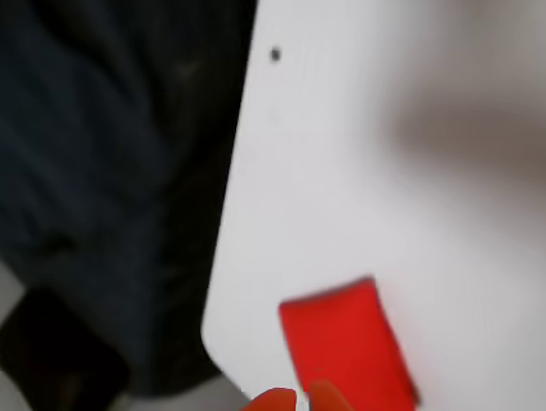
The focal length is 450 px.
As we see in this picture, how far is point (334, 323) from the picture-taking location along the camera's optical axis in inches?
12.74

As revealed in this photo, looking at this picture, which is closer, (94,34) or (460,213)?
(460,213)

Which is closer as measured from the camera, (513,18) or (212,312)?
(513,18)

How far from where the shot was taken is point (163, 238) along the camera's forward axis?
58.3 cm

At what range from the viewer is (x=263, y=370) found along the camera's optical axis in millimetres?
412

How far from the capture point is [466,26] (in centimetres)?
19.6

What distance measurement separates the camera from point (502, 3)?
0.604 ft

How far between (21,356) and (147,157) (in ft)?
2.039

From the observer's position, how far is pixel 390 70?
227 mm

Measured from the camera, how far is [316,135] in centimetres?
27.3

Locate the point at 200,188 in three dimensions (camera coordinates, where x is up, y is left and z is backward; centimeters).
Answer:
(2.0, 8.4, -52.0)

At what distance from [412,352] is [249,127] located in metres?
0.181

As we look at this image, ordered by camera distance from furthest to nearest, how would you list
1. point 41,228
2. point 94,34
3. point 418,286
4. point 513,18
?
1. point 41,228
2. point 94,34
3. point 418,286
4. point 513,18

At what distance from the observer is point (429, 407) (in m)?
0.303

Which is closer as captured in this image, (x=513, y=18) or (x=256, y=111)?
(x=513, y=18)

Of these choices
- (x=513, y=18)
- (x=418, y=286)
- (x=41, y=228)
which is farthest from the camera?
(x=41, y=228)

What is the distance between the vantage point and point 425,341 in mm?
284

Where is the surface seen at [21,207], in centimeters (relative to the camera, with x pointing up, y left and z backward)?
(-0.2, 30.0, -54.3)

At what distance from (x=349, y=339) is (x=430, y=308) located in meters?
0.070

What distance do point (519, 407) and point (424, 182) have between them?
0.456ft

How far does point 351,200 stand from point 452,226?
61mm

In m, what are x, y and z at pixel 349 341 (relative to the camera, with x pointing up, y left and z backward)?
(-0.094, -0.053, -0.320)

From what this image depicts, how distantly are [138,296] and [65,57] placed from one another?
0.403 m
